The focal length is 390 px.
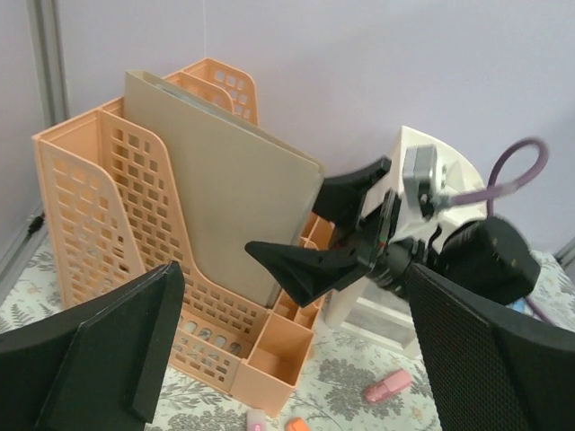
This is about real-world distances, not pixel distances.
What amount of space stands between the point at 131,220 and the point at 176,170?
114mm

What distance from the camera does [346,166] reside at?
31.14 inches

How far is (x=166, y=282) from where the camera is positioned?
0.429ft

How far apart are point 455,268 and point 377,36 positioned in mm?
444

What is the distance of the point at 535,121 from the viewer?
731mm

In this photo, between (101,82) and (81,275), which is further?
(101,82)

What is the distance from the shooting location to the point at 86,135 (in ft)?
1.366

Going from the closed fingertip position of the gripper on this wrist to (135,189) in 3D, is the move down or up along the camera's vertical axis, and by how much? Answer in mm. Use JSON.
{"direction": "up", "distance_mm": 52}

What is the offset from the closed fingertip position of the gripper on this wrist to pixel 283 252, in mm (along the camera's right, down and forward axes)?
(-5, 12, 191)

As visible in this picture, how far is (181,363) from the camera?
1.633 ft

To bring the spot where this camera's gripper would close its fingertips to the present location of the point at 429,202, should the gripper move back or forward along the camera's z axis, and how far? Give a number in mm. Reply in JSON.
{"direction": "forward", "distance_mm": 141}

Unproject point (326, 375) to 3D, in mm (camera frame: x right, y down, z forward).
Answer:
(57, 233, 554)

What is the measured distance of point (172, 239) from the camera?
19.67 inches

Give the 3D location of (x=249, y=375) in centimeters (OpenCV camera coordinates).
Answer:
(-4.5, 18.9, 45.3)

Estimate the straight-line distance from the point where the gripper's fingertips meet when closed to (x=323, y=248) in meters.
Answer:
0.502

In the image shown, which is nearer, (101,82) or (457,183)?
(457,183)

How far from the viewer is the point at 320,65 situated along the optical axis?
0.649 metres

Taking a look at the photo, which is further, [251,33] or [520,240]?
[251,33]

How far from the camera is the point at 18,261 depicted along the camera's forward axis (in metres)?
0.591

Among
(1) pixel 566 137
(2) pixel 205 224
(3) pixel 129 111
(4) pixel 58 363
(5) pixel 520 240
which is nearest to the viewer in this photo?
(4) pixel 58 363

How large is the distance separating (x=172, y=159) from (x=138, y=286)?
1.133 ft

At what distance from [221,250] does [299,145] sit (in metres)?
0.341

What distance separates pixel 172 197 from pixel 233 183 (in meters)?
0.081

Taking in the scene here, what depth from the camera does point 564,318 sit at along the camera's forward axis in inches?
31.12

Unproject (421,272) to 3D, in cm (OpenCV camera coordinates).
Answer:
(4.6, 2.0, 13.1)

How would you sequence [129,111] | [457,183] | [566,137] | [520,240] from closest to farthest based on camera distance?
[520,240], [129,111], [457,183], [566,137]

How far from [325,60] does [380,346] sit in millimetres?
479
